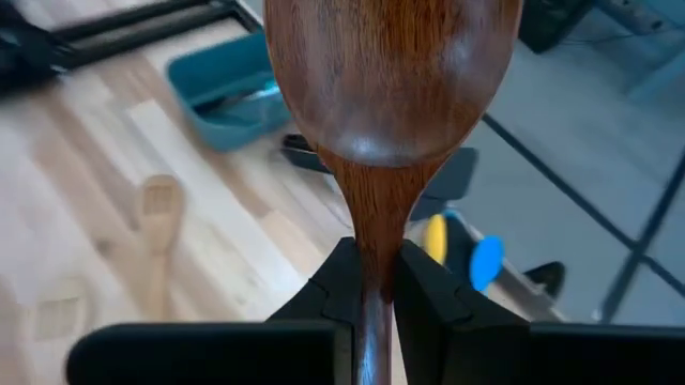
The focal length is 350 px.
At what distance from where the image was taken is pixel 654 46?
2.604 metres

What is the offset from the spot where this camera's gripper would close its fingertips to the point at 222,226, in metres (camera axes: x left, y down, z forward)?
(0.177, 0.025, 0.369)

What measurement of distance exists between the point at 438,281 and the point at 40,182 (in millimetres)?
560

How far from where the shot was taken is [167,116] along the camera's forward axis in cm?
53.9

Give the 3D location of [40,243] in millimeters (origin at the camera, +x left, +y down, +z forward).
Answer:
(365, 59, 416)

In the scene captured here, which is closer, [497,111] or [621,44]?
[497,111]

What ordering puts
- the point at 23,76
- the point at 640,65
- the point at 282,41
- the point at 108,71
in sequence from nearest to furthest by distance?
1. the point at 282,41
2. the point at 23,76
3. the point at 108,71
4. the point at 640,65

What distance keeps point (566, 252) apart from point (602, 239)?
26.3cm

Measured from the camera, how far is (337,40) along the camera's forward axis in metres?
0.076

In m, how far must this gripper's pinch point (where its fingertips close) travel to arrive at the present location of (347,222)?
0.416

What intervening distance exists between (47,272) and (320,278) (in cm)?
47.8

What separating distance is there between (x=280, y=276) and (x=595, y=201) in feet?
6.607

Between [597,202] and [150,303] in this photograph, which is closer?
[150,303]

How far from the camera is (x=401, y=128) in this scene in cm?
8.0

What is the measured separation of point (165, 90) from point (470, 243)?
0.518m

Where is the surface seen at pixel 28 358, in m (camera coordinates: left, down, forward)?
(0.329, 0.172, 0.362)

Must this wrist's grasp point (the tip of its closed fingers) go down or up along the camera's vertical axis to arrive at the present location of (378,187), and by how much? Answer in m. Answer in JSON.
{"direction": "up", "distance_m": 0.020}

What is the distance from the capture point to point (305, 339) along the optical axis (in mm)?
35

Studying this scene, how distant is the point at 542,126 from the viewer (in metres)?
2.055

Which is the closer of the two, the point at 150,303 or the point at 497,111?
the point at 150,303

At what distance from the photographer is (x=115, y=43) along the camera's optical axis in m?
0.567

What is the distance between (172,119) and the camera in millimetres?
539

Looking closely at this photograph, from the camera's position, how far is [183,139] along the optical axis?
0.527 metres

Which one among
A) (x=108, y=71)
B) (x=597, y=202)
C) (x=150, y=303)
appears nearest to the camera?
(x=150, y=303)

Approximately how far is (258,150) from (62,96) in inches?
11.68

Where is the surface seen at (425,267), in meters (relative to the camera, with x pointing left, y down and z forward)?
(-0.019, 0.017, 0.080)

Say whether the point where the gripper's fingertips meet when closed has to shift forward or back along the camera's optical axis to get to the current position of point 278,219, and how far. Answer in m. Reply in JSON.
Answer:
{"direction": "forward", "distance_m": 0.393}
